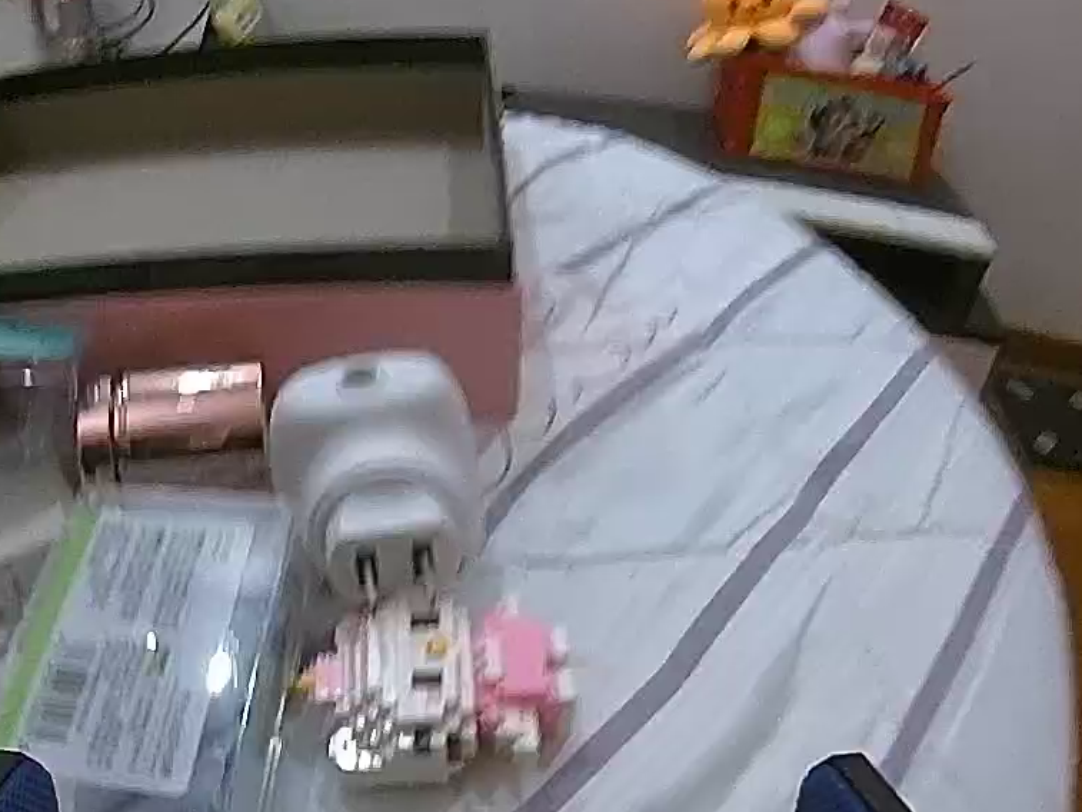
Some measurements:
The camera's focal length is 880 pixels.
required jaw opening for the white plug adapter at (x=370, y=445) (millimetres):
49
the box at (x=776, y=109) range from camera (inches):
42.2
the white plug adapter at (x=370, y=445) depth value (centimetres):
19.9
